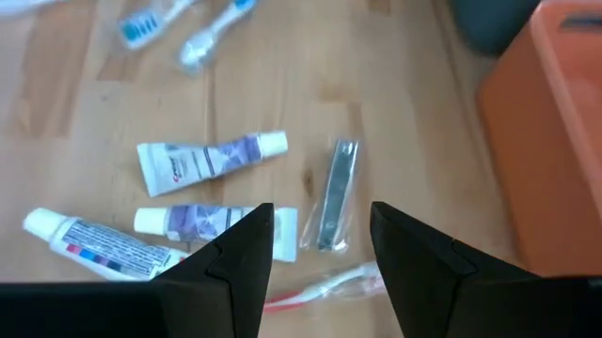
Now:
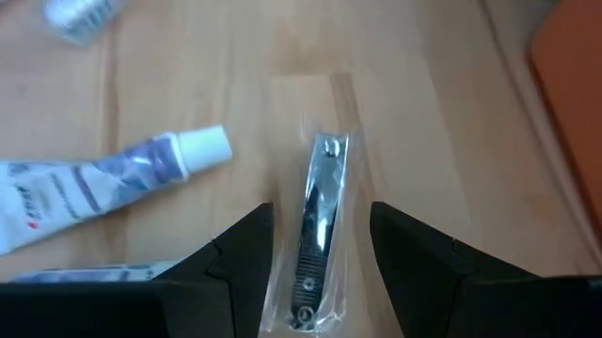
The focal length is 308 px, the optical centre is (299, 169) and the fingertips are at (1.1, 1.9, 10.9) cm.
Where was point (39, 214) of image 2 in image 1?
[180, 174]
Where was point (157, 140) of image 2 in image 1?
[249, 136]
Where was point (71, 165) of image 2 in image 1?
[202, 147]
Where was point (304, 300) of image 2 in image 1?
[326, 234]
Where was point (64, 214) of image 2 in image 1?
[194, 175]
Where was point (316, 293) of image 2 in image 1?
[333, 229]
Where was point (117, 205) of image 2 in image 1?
[224, 172]
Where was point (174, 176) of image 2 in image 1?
[256, 158]
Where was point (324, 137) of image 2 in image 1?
[343, 142]
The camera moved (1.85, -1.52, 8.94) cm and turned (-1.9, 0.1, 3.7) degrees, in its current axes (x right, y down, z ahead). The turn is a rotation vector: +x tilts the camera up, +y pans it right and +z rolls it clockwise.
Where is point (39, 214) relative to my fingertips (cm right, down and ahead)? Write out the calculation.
In image 1: (180, 174)
Lens distortion: small
Corrected for the turn = (180, 174) rotated by (1.9, -0.1, -3.7) degrees = (180, 171)
Shift in x = 180 - 39 = 141 px
Pixels from centre = 180 - 299 = -119 px
Depth = (focal length * move right - pixels from centre * move ahead) / shift = (308 * 1.85 - (-119) * 8.94) / 141 = (569.8 - (-1063.86)) / 141 = 1633.66 / 141 = 11.6 cm
Right of the camera = (x - centre x) * depth / focal length = (39 - 299) * 11.6 / 308 = -9.8 cm
Down from the camera = (y - centre y) * depth / focal length = (214 - 169) * 11.6 / 308 = 1.7 cm
Offset = (right, down, depth) - fingertips = (-9.8, 1.7, 11.6) - (1.1, 1.9, 10.9) = (-10.9, -0.2, 0.7) cm
Is that point where the fingertips would close? no
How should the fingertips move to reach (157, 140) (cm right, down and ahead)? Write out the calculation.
In image 1: (249, 136)
Lens distortion: small
Corrected for the turn = (249, 136) rotated by (1.9, -0.1, -3.7) degrees = (246, 129)
Shift in x = 246 - 157 = 89 px
Pixels from centre = 246 - 299 = -53 px
Depth = (focal length * move right - pixels from centre * move ahead) / shift = (308 * 1.85 - (-53) * 8.94) / 89 = (569.8 - (-473.82)) / 89 = 1043.62 / 89 = 11.7 cm
Right of the camera = (x - centre x) * depth / focal length = (157 - 299) * 11.7 / 308 = -5.4 cm
Down from the camera = (y - centre y) * depth / focal length = (140 - 169) * 11.7 / 308 = -1.1 cm
Offset = (right, down, depth) - fingertips = (-5.4, -1.1, 11.7) - (1.1, 1.9, 10.9) = (-6.5, -3.0, 0.8) cm
Is that point where the fingertips would close? no
